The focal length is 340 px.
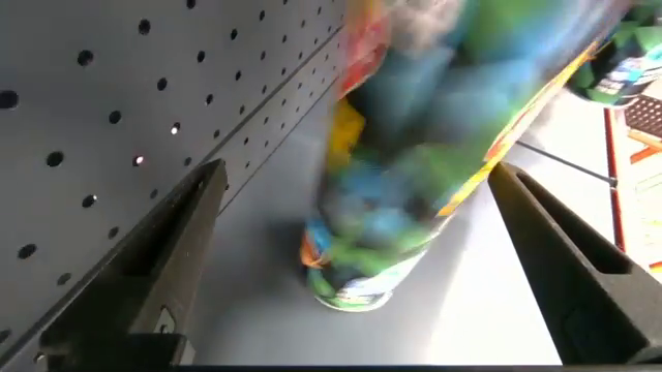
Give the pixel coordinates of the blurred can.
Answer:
(383, 227)

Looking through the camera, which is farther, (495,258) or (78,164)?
(495,258)

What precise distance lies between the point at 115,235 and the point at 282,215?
0.11 m

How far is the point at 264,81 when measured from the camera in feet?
0.74

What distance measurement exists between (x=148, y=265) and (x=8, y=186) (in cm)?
6.5

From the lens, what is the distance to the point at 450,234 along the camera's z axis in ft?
0.87

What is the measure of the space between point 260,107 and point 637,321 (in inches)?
8.61

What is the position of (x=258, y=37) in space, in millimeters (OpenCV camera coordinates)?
(-42, -88, 197)

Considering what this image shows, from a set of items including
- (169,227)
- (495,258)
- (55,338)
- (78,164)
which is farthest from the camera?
(495,258)

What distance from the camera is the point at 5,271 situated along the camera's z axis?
11.7cm

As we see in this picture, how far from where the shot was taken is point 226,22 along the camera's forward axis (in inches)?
6.55

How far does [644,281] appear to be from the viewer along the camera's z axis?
0.07 metres

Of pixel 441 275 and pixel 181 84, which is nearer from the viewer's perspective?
pixel 181 84

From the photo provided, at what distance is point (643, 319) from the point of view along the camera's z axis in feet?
0.21

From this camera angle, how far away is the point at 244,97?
0.693 feet

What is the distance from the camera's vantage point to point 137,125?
143mm

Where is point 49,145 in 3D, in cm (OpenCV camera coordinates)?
(-9.5, -1.4, 11.2)
